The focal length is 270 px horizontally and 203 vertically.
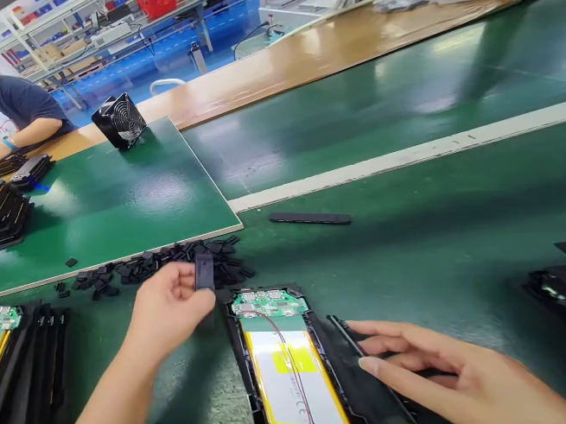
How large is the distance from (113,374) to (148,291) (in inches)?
3.78

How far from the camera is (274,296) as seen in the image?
1.188ft

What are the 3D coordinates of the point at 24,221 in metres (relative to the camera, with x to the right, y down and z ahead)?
(-0.627, 0.043, 0.511)

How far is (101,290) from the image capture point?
395mm

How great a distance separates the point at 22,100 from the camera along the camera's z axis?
0.740 m

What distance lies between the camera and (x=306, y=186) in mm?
541

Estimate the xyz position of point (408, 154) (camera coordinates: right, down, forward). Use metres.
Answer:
(0.175, -0.124, 0.571)

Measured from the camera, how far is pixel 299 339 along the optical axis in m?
0.328

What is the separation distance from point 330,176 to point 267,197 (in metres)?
0.111

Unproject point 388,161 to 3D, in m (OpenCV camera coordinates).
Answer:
(0.150, -0.110, 0.566)

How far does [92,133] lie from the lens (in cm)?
107.5

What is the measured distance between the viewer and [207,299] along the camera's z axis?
28.4 centimetres

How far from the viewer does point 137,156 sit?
0.729m

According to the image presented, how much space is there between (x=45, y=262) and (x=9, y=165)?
2.265 feet

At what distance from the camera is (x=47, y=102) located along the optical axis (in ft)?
2.585
